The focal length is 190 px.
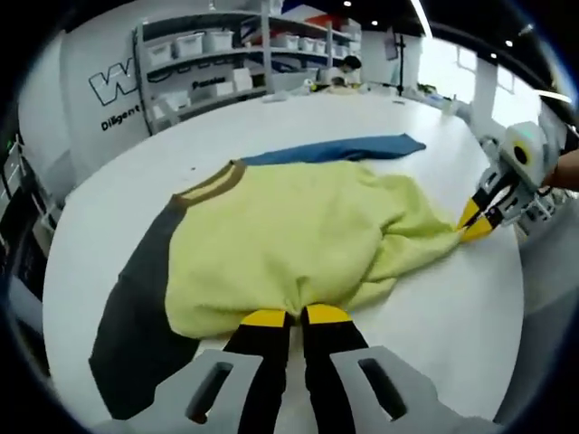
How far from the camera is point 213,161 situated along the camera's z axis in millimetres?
349

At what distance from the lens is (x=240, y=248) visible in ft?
0.585

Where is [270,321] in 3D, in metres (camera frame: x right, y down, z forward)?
(-0.012, 0.055, 0.090)

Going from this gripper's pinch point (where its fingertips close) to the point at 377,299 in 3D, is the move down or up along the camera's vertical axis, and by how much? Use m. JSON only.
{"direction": "down", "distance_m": 0.020}

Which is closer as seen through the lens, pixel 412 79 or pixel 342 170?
pixel 342 170

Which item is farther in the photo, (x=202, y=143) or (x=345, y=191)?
(x=202, y=143)

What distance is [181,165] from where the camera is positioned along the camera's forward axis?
0.356 m

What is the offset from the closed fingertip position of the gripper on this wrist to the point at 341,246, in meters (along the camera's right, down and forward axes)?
(0.042, -0.026, 0.027)

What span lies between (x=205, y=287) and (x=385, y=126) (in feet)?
2.032

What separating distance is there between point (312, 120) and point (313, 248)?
0.477 meters

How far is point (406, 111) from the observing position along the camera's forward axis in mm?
753

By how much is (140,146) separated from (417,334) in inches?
36.30

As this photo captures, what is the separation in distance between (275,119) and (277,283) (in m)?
0.543

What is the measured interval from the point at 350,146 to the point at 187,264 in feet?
1.142

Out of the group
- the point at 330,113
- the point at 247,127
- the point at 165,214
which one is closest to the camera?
the point at 165,214

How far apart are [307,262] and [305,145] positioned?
11.47 inches

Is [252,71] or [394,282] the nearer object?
[394,282]

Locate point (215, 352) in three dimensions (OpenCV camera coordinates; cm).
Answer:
(-3.0, 5.2, 5.6)

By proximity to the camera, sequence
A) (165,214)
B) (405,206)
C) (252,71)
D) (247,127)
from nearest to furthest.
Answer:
1. (405,206)
2. (165,214)
3. (247,127)
4. (252,71)

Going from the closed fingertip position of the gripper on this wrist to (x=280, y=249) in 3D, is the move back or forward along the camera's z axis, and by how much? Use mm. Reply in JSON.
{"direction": "forward", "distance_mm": 36}

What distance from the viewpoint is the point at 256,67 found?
2.307m

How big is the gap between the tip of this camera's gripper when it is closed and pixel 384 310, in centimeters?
8.5

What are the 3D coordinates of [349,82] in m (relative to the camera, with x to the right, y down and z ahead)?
(0.472, -1.122, 1.274)

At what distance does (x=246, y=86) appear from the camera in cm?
192.1

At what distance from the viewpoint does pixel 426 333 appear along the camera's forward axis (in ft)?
0.370

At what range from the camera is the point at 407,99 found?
1.247 meters

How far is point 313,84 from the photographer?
1.015 m
